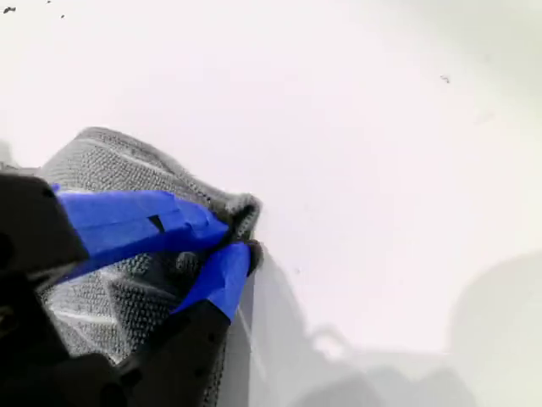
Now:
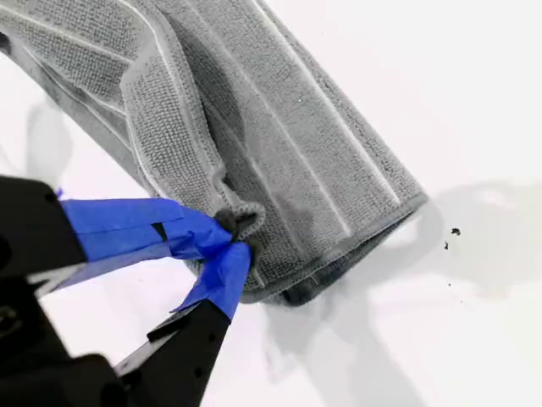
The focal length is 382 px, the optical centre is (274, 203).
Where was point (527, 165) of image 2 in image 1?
out of view
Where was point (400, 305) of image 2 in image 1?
out of view
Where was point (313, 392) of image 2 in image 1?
out of view
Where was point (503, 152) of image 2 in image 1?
out of view
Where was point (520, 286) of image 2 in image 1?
out of view
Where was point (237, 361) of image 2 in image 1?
out of view
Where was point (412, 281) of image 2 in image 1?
out of view
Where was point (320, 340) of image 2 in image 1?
out of view
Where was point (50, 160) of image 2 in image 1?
out of view
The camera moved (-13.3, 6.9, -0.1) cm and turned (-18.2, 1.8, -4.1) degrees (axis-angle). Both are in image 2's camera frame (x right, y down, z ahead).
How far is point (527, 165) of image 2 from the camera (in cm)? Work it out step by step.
In image 1: out of view, so can't triangulate
Estimated depth ≈ 16.1 cm
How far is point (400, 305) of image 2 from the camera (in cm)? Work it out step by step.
In image 1: out of view, so can't triangulate
Estimated depth ≈ 19.9 cm
